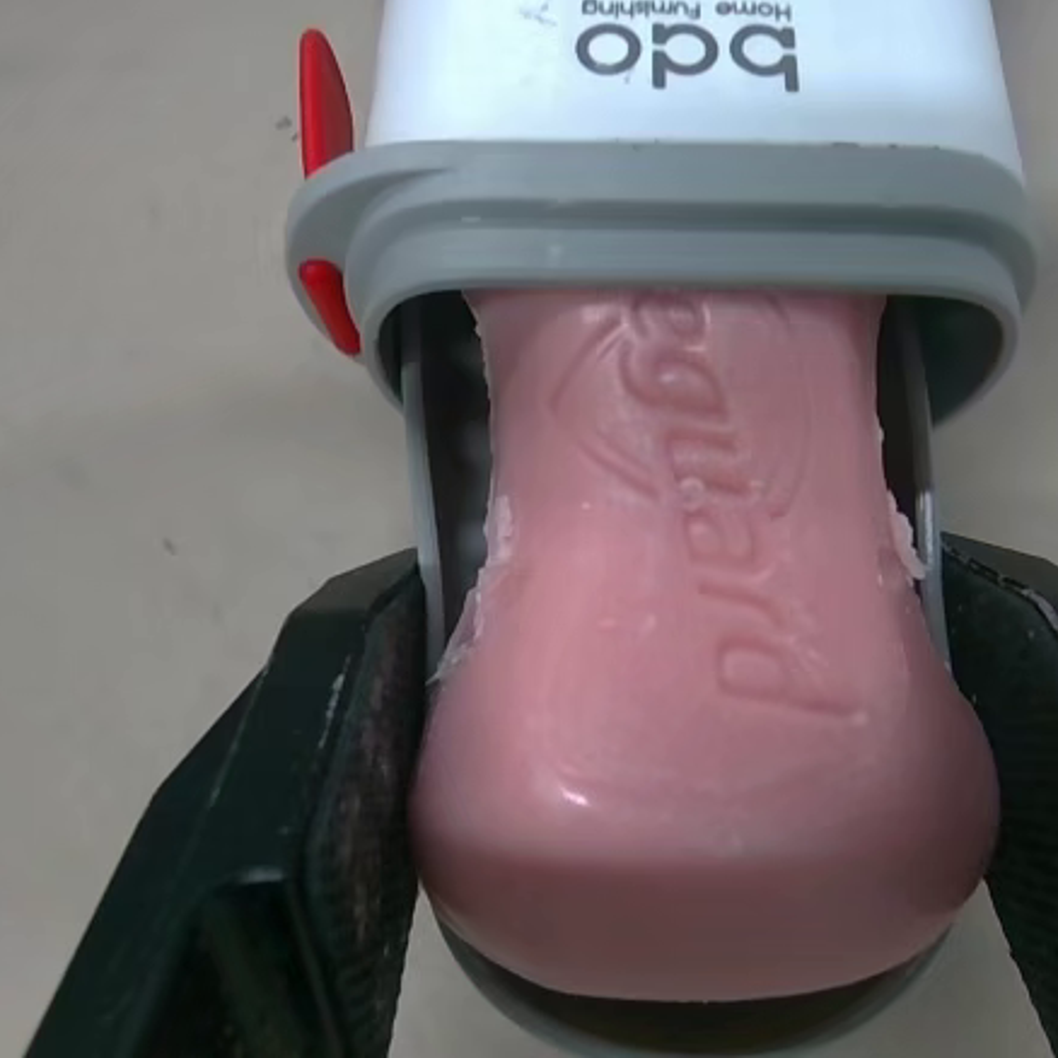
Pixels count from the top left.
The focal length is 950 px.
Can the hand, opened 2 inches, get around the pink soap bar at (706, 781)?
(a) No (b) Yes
b
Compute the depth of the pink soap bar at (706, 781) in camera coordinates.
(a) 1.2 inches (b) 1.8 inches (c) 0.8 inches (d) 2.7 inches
d
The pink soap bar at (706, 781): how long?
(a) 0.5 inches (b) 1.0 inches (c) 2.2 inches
c
